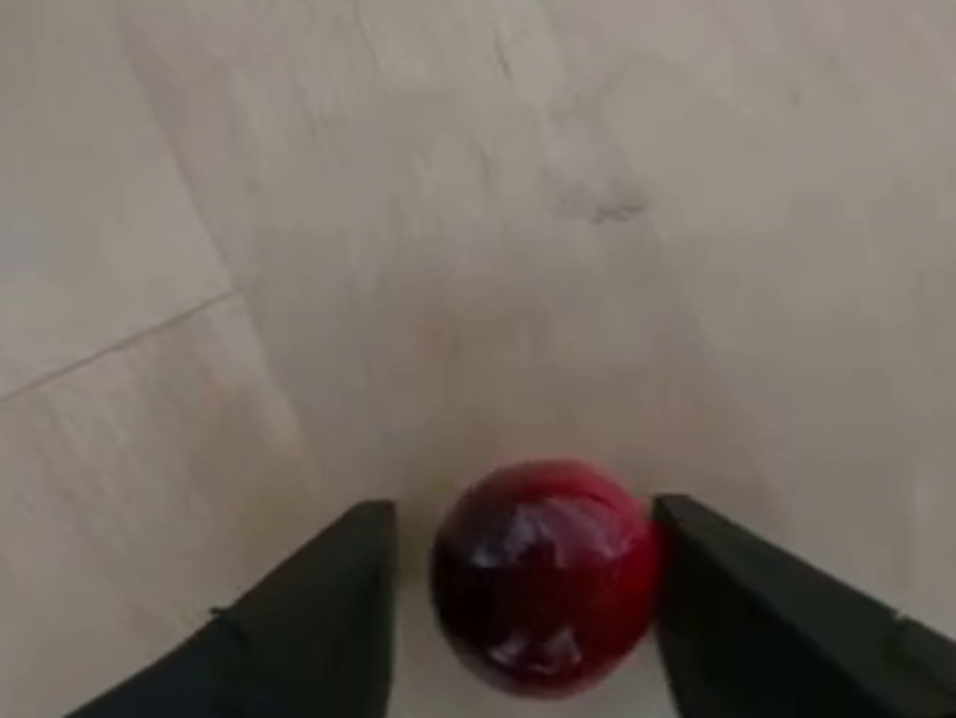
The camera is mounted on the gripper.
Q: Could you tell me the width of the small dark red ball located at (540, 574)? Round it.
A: about 0.02 metres
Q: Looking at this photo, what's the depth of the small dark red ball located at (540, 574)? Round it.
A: about 0.09 metres
